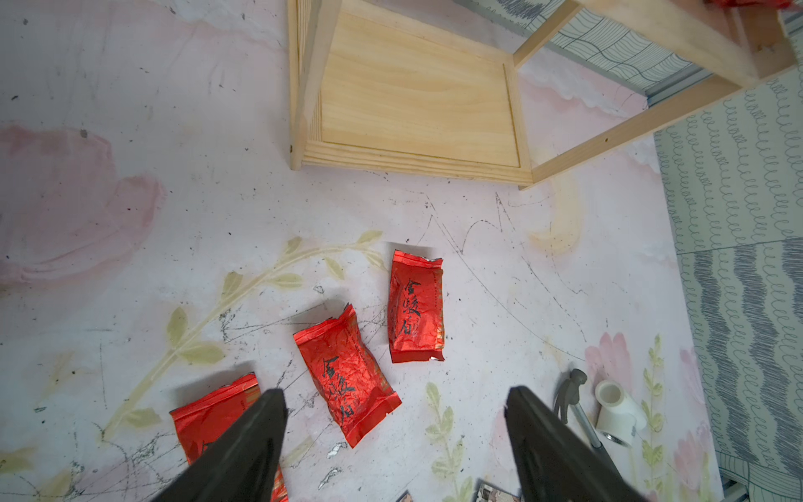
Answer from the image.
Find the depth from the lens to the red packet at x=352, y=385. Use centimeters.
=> 23.0
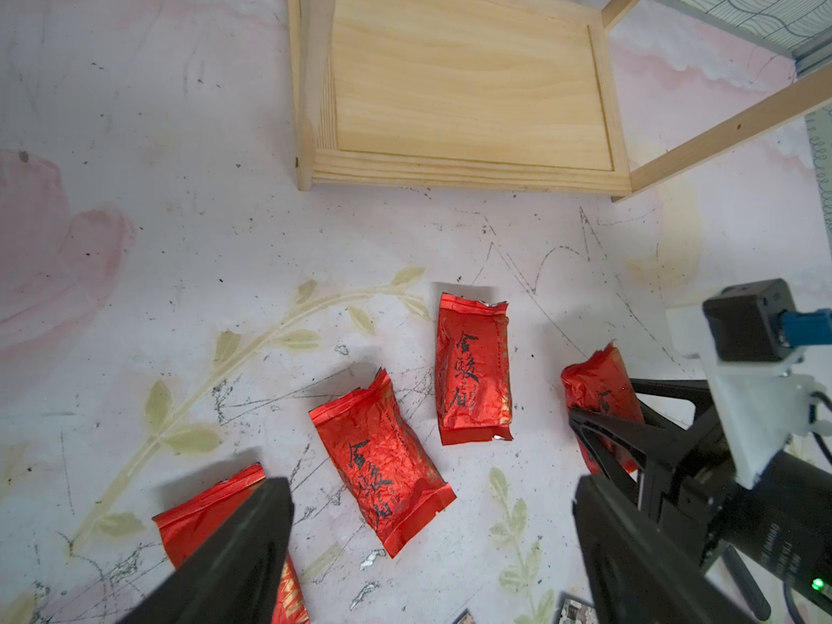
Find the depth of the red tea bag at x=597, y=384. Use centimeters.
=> 26.9
